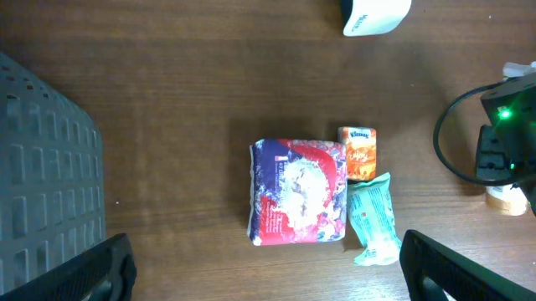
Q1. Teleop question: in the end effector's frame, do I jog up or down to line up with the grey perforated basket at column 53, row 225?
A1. down

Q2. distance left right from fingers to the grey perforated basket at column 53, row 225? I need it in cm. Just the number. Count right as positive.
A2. -18.7

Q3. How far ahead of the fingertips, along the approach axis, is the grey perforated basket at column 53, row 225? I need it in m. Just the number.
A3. 0.110

